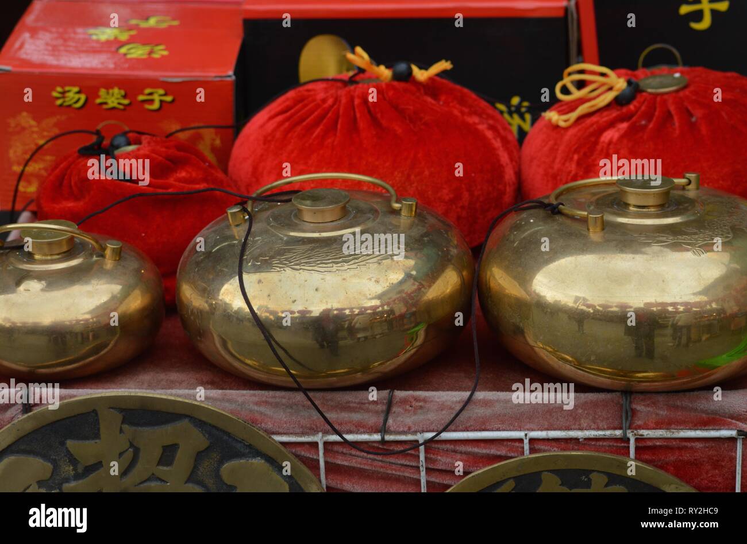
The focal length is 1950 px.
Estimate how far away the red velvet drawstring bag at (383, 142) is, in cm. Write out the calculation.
Opposite edges: (242, 127), (517, 195)
Physical size: about 23.5 cm
Size in pixels = sqrt((517 - 242)^2 + (195 - 127)^2) = 283 px
Depth = focal length * physical size / size in pixels = 1950 * 23.5 / 283 = 161.9 cm
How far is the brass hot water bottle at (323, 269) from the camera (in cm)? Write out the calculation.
Opposite edges: (176, 280), (473, 280)
Physical size: about 21.5 cm
Size in pixels = 473 - 176 = 297 px
Depth = focal length * physical size / size in pixels = 1950 * 21.5 / 297 = 141.2 cm
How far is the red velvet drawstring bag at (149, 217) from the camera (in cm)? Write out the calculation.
Opposite edges: (62, 158), (190, 243)
Physical size: about 12.3 cm
Size in pixels = sqrt((190 - 62)^2 + (243 - 158)^2) = 154 px
Depth = focal length * physical size / size in pixels = 1950 * 12.3 / 154 = 155.7 cm
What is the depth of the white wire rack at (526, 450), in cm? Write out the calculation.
Opposite edges: (278, 441), (744, 441)
Physical size: about 33.7 cm
Size in pixels = 744 - 278 = 466 px
Depth = focal length * physical size / size in pixels = 1950 * 33.7 / 466 = 141.0 cm
